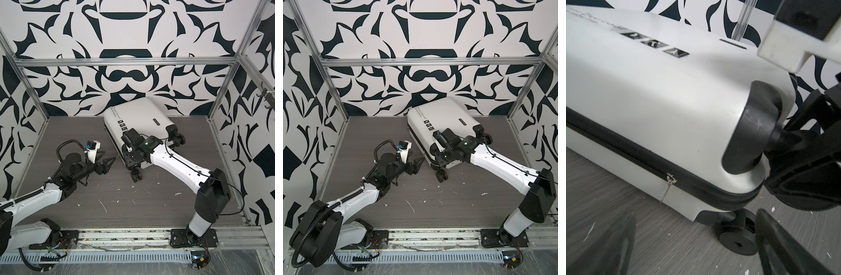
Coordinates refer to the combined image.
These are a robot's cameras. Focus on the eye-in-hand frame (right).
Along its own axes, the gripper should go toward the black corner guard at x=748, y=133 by 4.7 cm right and 3.2 cm up.
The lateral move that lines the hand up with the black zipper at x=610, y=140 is 9.8 cm left.
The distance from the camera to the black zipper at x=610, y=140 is 18.9 cm.
